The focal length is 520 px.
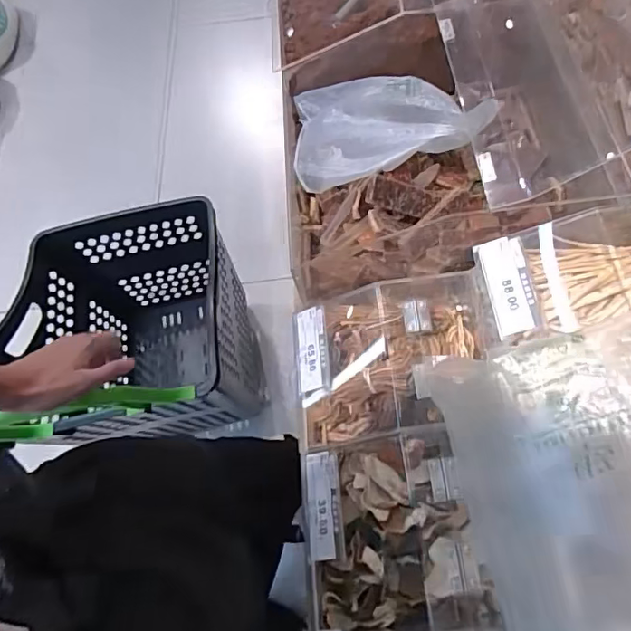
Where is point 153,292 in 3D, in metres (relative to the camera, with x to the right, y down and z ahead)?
(-0.404, -0.074, 1.367)

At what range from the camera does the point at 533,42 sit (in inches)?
26.30

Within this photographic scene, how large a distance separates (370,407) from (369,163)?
0.305 m

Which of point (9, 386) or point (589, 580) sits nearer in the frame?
point (589, 580)

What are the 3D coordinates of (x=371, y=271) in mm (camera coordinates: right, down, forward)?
(78, -66, 694)

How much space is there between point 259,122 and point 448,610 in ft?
6.462

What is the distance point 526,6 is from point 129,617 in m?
0.776

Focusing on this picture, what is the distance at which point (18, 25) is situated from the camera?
193.0 centimetres

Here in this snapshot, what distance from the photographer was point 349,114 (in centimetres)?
68.8

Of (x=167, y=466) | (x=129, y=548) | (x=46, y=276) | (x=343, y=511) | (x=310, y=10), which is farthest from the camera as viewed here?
(x=46, y=276)

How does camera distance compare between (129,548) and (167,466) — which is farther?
(167,466)

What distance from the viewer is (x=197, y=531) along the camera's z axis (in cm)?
51.4

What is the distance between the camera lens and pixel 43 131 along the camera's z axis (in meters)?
1.940

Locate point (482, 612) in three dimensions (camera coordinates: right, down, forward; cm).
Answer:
(16.5, 27.5, 55.0)

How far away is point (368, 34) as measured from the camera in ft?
2.223

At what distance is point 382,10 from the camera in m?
0.667

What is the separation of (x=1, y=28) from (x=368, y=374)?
2058 millimetres

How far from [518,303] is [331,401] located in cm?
24.5

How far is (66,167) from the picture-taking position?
2006 mm

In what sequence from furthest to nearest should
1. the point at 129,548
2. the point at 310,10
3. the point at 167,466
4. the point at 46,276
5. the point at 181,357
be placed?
the point at 181,357
the point at 46,276
the point at 310,10
the point at 167,466
the point at 129,548

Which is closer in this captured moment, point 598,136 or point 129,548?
point 129,548

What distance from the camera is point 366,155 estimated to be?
2.164ft

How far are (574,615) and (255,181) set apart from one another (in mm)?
2000
